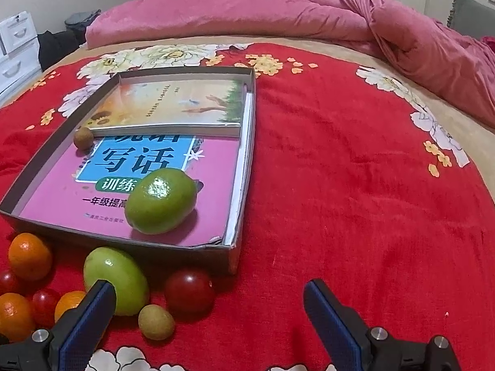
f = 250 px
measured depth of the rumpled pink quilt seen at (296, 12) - 49.5 centimetres
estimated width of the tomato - 3.2 centimetres
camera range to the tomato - 14.5 centimetres
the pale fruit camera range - 13.8 centimetres
